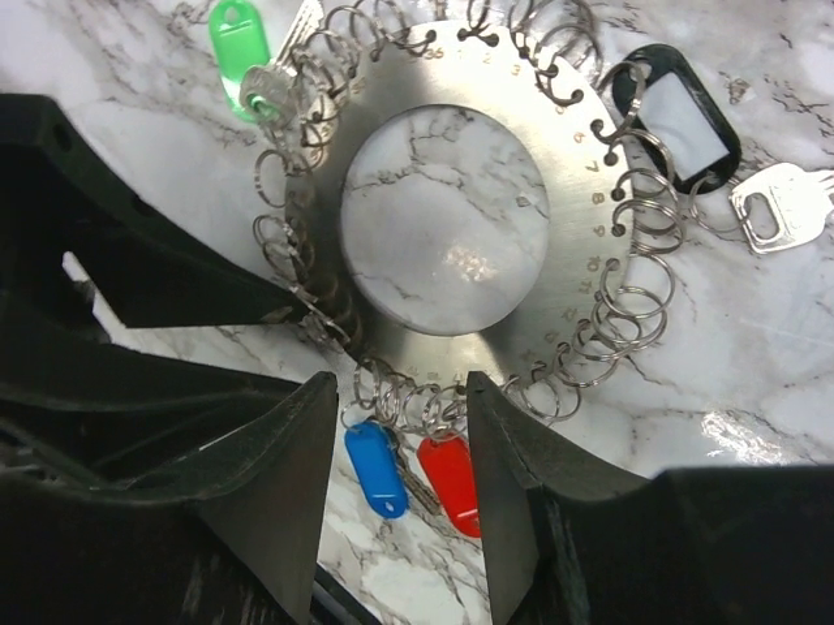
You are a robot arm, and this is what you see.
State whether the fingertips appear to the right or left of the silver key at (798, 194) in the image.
left
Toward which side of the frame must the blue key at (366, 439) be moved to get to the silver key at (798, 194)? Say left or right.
right
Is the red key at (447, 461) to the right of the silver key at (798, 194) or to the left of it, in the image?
left
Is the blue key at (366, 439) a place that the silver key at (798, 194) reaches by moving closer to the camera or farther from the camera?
farther
